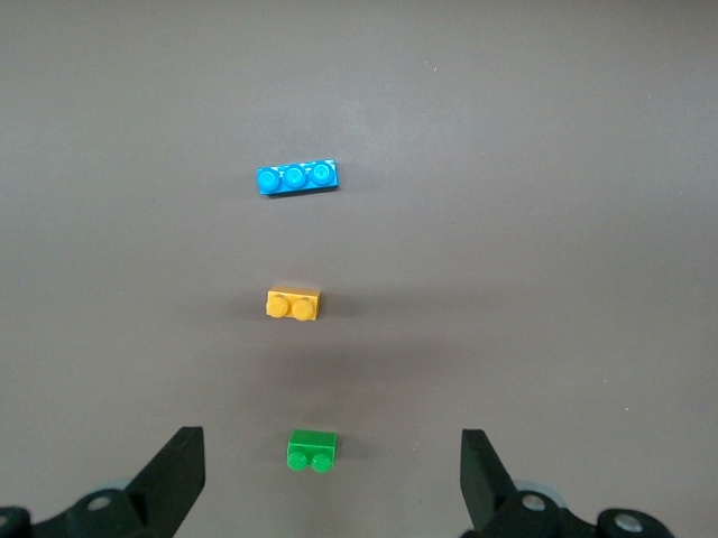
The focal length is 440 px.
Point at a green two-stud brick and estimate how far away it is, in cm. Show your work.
Location: (313, 452)
Edges: (287, 448), (336, 454)
Apparent size = sqrt((336 - 287)^2 + (454 - 448)^2) = 49 px
True size ≈ 6.5 cm
Distance = focal length * true size / apparent size = 440 * 6.5 / 49 = 58.4 cm
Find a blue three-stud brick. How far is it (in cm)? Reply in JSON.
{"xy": [296, 179], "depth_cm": 51.1}
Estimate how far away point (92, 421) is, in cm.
60.5
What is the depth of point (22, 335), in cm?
58.4
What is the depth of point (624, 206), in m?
0.567
